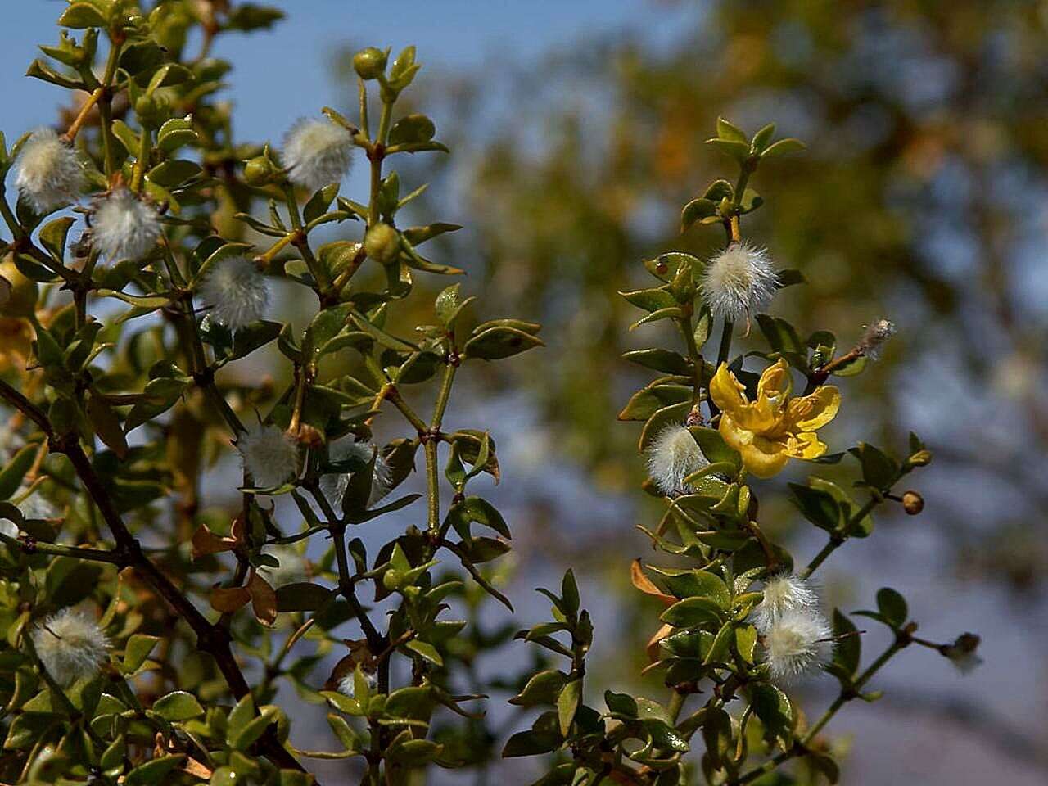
| the green leaf at (x=695, y=584) estimated length | 1.3 cm |
| the yellow flower width (real) | 1.8 cm |
| the fuzzy white seed capsule at (x=48, y=172) width | 1.2 cm |
